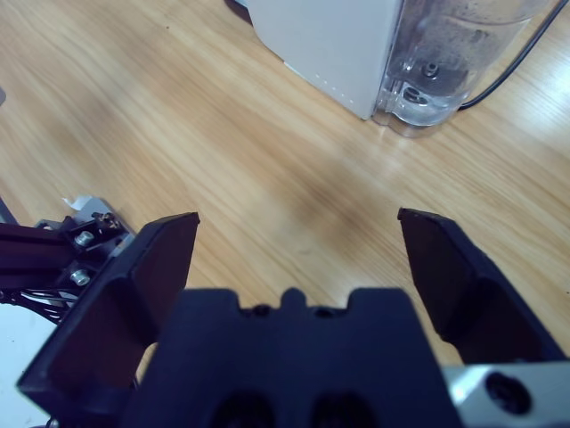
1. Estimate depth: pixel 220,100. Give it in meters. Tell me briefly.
From where the picture was taken, pixel 220,100 is about 0.319 meters away.
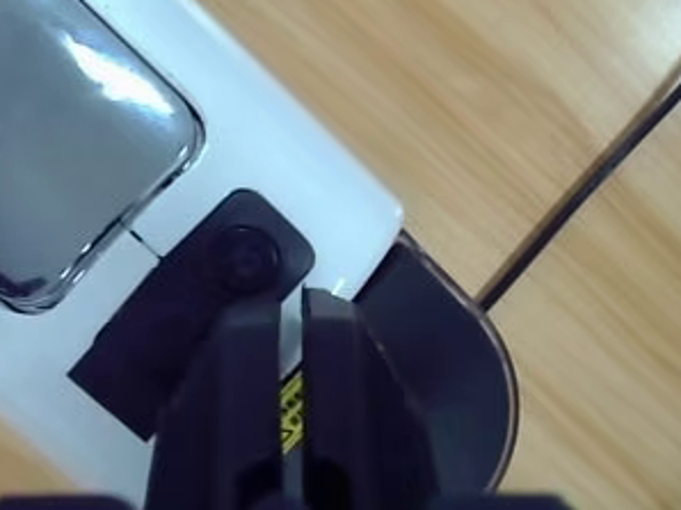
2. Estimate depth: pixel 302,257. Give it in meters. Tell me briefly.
From where the picture was taken, pixel 302,257 is about 0.126 meters away.
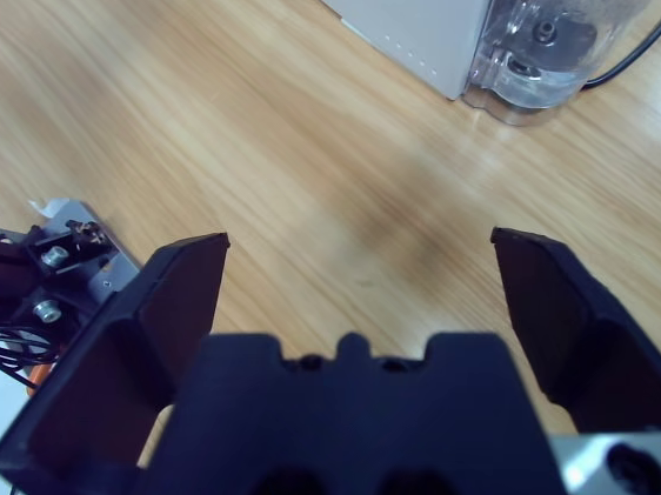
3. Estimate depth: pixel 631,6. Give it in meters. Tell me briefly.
From where the picture was taken, pixel 631,6 is about 0.150 meters away.
